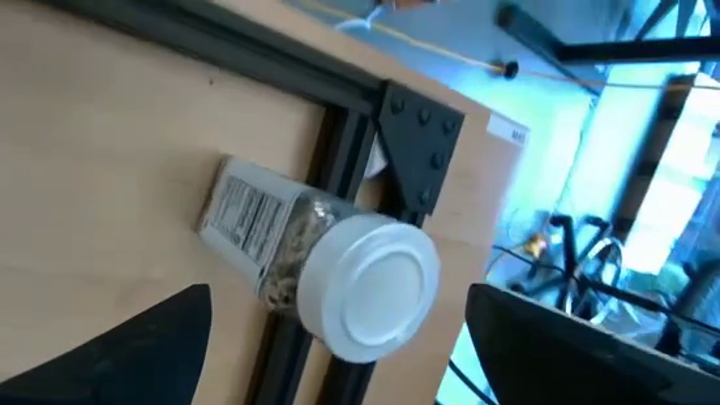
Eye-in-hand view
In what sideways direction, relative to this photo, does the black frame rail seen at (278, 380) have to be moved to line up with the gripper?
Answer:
right
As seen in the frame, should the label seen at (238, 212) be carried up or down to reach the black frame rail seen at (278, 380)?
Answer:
down
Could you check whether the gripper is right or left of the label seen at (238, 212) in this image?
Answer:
right
